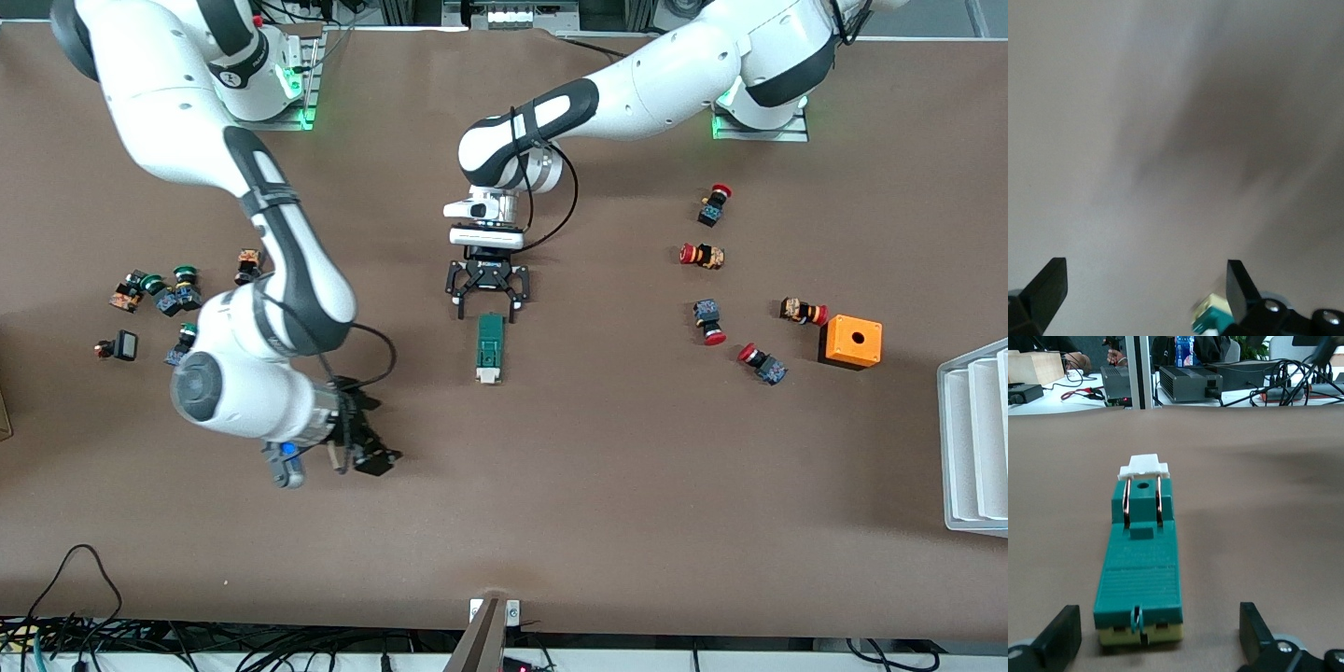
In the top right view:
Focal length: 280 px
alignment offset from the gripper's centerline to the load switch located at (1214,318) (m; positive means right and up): [0.06, -0.12]
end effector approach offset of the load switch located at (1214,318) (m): 0.11
